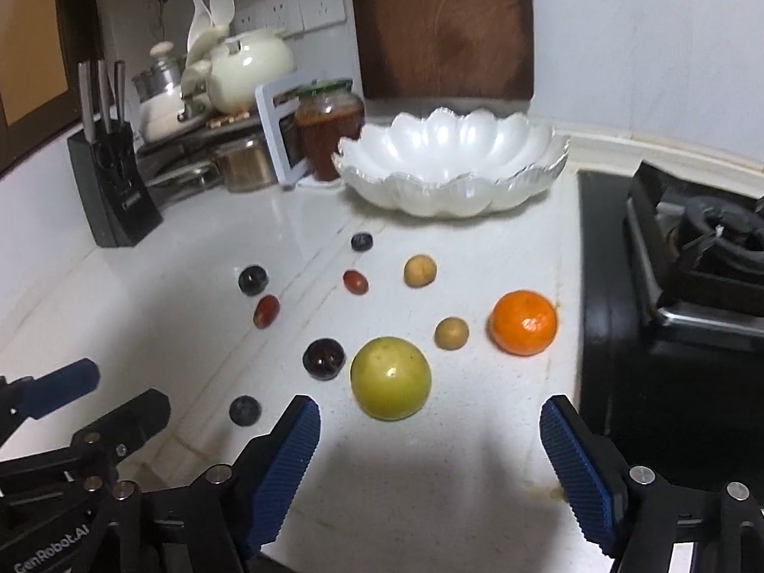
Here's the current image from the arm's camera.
[request] To push the dark plum closer to the small tan fruit @ (452,333), which way in the camera image should the gripper shove it, left or right?
[reply] Right.
[request] If the orange @ (523,321) were pushed sideways until it fit snugly against the dark plum, which way would it travel in the photo, right or left?
[reply] Left.
